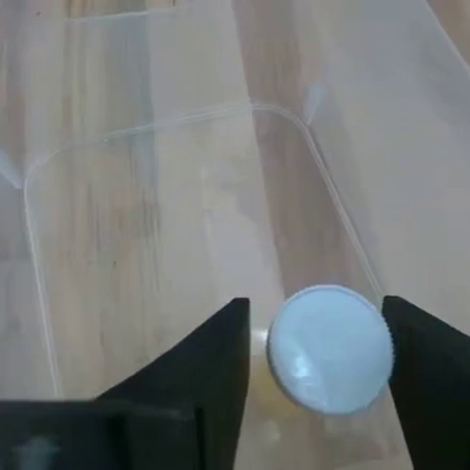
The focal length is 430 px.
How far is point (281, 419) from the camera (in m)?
0.141
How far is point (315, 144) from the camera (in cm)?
19.0
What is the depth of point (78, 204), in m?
0.166
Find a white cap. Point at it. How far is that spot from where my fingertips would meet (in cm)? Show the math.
Where the fingertips would meet: at (303, 309), depth ≈ 10.9 cm
White cap: at (329, 340), depth ≈ 7.4 cm
Ahead = object depth − fingertip depth = 7.4 − 10.9 = -3.5 cm
Right of the fingertips ≈ 0.1 cm
Down from the fingertips ≈ -0.1 cm
Distance = √(ahead² + right² + down²) = √((-3.5)² + 0.1² + (-0.1)²) = 3.5 cm
